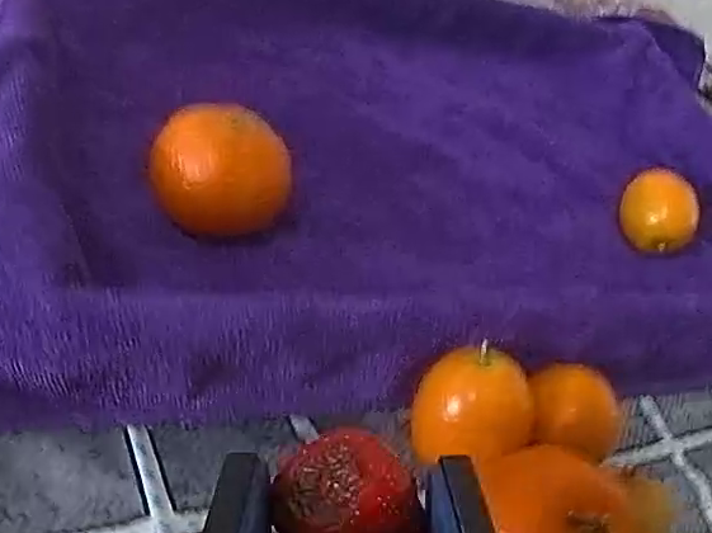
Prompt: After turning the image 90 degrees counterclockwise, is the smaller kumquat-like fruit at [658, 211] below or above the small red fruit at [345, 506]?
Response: above

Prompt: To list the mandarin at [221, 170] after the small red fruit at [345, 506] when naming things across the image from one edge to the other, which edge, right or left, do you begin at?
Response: right

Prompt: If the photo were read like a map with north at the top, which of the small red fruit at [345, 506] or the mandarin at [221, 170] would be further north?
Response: the mandarin

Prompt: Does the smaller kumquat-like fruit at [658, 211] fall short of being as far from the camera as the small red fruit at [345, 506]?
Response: no

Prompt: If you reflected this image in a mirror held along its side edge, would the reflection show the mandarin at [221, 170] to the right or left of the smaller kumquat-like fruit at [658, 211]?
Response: right

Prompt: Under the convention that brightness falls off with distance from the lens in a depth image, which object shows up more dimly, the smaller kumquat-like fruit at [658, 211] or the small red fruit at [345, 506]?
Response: the smaller kumquat-like fruit

